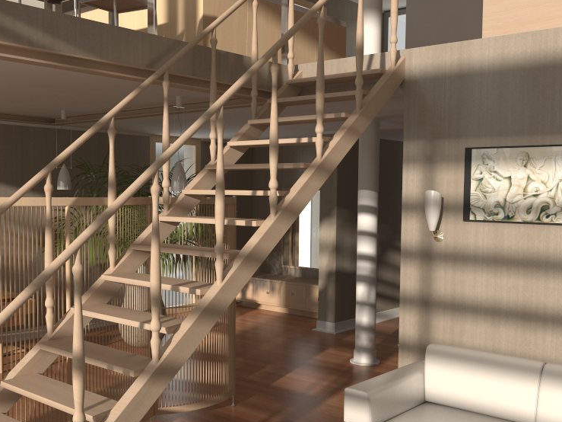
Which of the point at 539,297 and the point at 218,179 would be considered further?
the point at 539,297

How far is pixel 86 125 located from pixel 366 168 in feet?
10.7

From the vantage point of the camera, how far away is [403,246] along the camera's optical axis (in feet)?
15.9

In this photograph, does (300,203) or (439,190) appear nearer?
(300,203)

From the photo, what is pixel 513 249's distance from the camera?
4.31 metres

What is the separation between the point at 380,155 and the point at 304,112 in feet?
9.15

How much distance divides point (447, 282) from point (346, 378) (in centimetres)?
186

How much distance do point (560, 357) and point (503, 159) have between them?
1284mm

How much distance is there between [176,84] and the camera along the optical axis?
15.1ft

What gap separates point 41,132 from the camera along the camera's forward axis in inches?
301

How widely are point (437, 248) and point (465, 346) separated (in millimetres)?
691

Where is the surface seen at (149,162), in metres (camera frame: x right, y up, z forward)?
(-1.71, 0.63, 8.80)

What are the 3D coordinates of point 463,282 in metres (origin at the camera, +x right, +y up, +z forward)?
(1.23, -0.49, 4.53)

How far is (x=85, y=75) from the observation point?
475cm

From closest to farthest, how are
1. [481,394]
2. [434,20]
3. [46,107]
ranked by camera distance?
[481,394] < [46,107] < [434,20]

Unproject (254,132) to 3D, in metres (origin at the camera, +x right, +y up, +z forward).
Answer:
(-0.20, 0.58, 5.00)

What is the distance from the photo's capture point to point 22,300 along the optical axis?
8.71 ft

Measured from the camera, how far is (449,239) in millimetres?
4596

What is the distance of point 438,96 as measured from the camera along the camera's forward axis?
15.2 ft

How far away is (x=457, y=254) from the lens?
15.0 feet

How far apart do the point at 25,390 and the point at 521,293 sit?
299 cm

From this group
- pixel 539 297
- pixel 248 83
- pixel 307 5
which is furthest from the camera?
pixel 307 5

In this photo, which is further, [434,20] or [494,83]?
[434,20]
